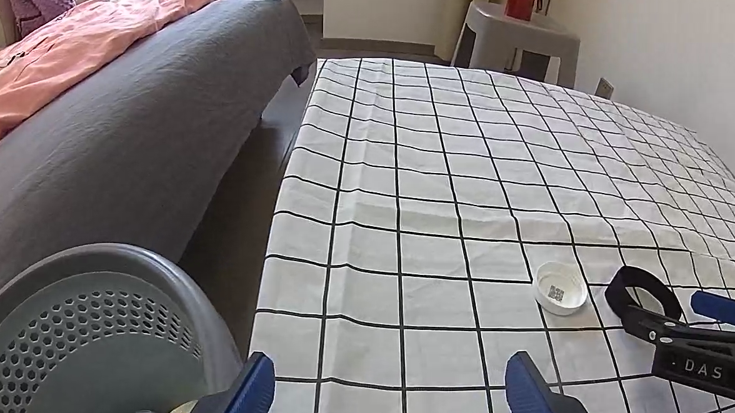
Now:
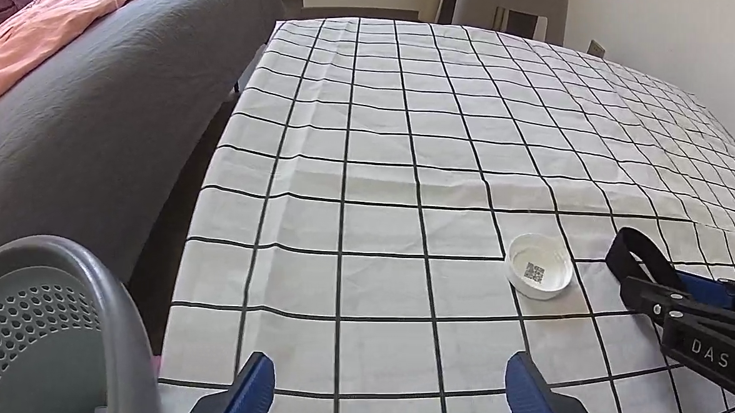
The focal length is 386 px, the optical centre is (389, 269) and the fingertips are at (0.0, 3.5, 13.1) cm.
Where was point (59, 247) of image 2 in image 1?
[131, 253]
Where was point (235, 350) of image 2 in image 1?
[318, 351]
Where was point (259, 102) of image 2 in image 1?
[317, 139]
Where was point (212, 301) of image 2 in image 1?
[295, 309]
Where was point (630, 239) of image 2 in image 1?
[628, 276]
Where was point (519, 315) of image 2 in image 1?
[545, 327]
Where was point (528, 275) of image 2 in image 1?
[551, 296]
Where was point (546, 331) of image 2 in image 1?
[567, 340]
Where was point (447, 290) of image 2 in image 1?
[487, 306]
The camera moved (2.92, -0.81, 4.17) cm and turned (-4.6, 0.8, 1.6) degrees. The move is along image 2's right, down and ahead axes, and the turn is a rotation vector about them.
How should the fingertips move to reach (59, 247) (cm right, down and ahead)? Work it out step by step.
Same point in image 1: (131, 253)
Lens distortion: too large to triangulate
Estimated depth ≈ 16.4 cm
Right of the camera ≈ -19.5 cm
Down from the camera ≈ -1.3 cm
Offset = (right, down, depth) − fingertips = (-19.5, -1.3, 16.4) − (0.0, 3.5, 13.1) = (-19.5, -4.8, 3.3) cm
Between the fingers? no
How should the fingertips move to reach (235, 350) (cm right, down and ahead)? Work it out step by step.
Same point in image 1: (318, 351)
Lens distortion: too large to triangulate
Estimated depth ≈ 16.1 cm
Right of the camera ≈ -6.9 cm
Down from the camera ≈ 3.6 cm
Offset = (right, down, depth) − fingertips = (-6.9, 3.6, 16.1) − (0.0, 3.5, 13.1) = (-6.9, 0.1, 3.0) cm
Between the fingers? no
